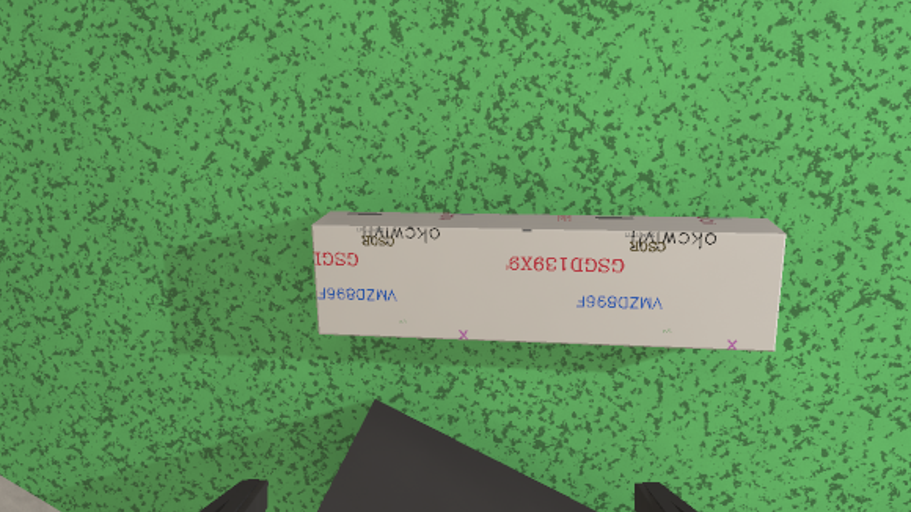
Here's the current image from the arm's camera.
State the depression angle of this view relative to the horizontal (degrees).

72°

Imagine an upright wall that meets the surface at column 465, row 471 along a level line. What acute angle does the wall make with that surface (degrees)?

0°

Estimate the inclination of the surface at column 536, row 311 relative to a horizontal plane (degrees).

0°

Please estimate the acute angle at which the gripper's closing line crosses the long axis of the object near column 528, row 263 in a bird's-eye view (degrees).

2°

